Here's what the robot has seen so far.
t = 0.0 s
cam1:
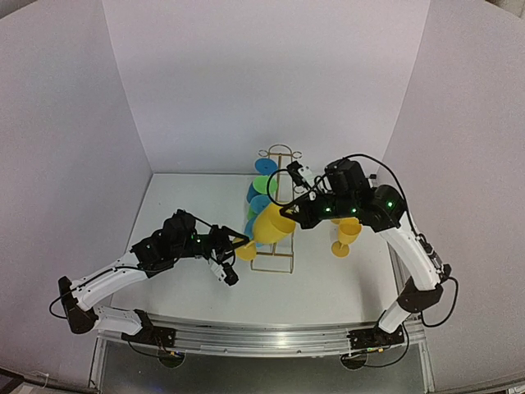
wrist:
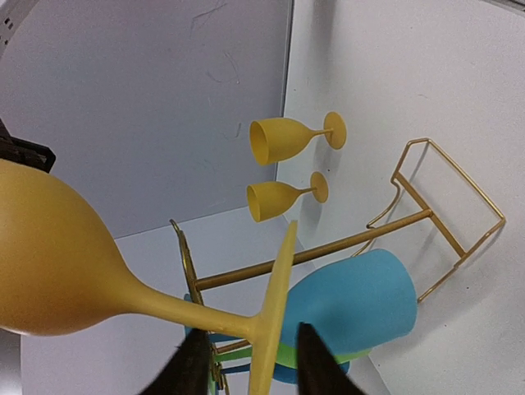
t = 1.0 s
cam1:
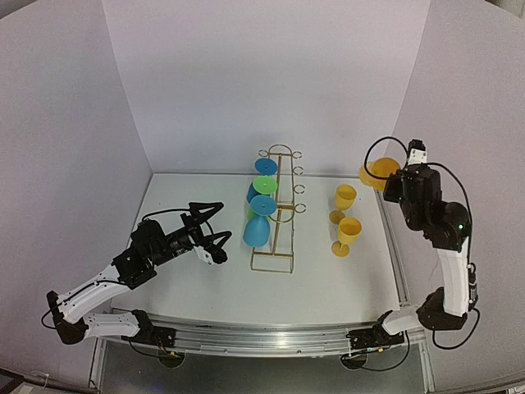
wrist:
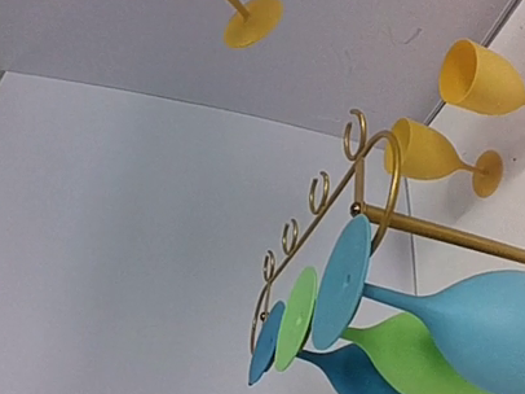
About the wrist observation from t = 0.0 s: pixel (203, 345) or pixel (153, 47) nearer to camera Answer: pixel (203, 345)
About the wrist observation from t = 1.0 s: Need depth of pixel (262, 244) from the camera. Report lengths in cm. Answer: 78.8
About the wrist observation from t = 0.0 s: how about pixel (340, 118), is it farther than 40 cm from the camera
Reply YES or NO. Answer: YES
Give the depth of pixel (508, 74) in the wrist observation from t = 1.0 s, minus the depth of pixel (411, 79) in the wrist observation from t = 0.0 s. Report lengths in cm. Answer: 11.4
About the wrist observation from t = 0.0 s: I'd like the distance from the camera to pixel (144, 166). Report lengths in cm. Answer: 73.2
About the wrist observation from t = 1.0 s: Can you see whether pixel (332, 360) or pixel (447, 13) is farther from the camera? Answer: pixel (447, 13)
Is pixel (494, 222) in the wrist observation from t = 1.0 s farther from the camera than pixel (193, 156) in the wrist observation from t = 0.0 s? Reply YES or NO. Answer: NO
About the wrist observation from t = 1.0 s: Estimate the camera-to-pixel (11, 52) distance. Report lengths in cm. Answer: 81.8
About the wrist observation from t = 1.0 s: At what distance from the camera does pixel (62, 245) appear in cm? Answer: 69.3
